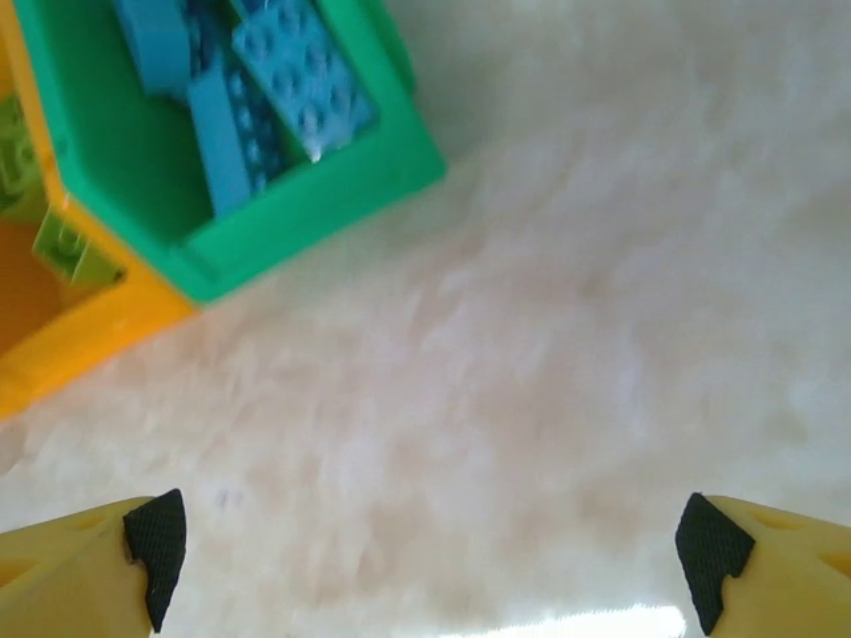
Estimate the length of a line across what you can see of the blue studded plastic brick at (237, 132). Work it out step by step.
True span: about 3.2 cm
Edge pixels: (199, 142), (274, 124)
Span in pixels = sqrt((274 - 199)^2 + (142 - 124)^2) = 77 px
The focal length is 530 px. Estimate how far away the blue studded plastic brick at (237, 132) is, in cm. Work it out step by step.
Depth = focal length * true span / span in pixels = 530 * 3.2 / 77 = 22.0 cm
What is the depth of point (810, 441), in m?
0.17
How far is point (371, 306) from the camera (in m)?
0.23
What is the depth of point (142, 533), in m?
0.08
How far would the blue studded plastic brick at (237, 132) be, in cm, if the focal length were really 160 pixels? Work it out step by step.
Depth = focal length * true span / span in pixels = 160 * 3.2 / 77 = 6.6 cm
